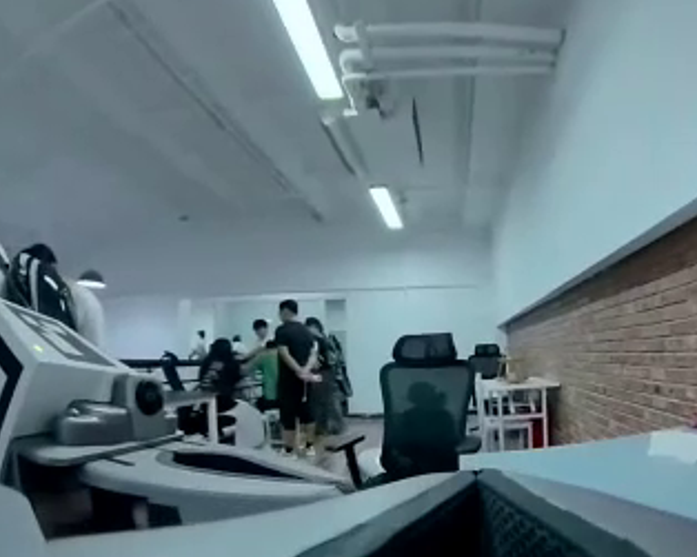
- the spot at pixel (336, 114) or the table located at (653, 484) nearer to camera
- The table located at (653, 484)
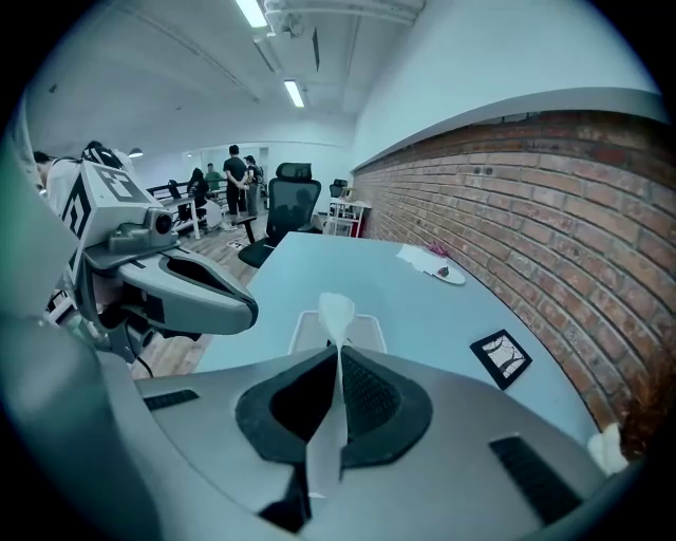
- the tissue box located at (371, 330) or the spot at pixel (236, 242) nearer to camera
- The tissue box located at (371, 330)
